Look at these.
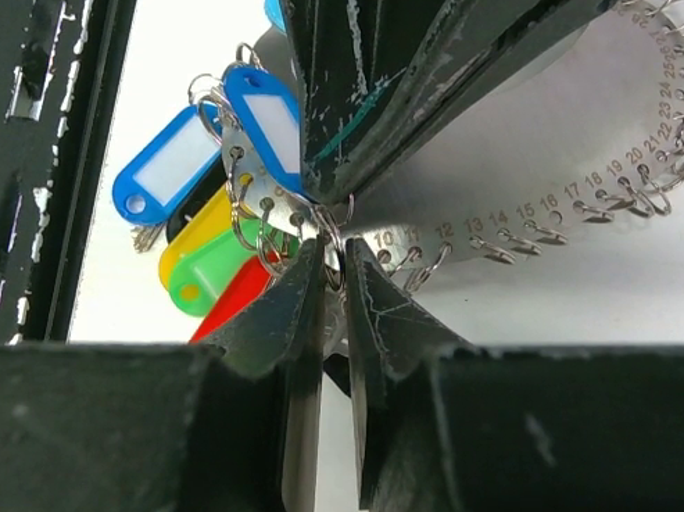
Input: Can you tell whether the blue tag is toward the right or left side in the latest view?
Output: left
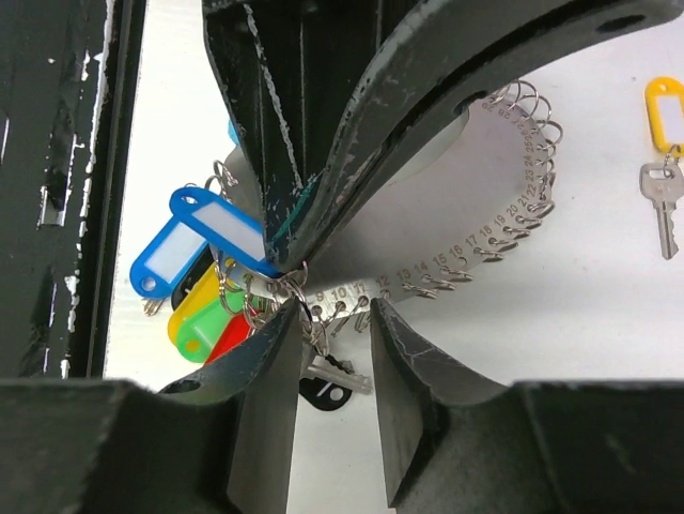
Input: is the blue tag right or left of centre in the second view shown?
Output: left
